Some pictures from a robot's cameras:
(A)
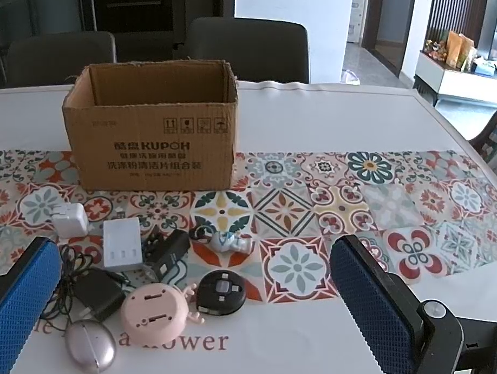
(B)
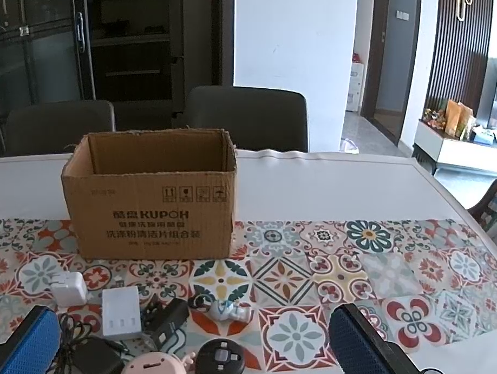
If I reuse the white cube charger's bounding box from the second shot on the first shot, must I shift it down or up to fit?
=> up
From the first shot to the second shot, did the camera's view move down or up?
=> up
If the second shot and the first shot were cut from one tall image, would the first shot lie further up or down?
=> down
